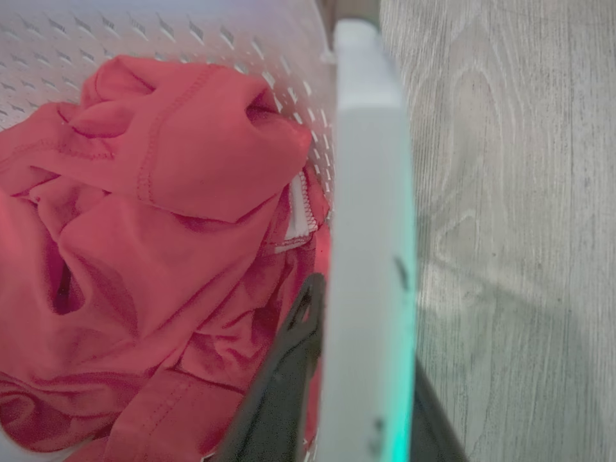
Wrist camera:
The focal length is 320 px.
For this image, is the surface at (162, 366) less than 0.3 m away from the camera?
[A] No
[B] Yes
B

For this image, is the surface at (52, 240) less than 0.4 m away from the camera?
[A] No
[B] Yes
B

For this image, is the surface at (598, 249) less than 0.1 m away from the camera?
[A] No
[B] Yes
A

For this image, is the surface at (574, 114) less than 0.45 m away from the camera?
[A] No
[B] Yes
B

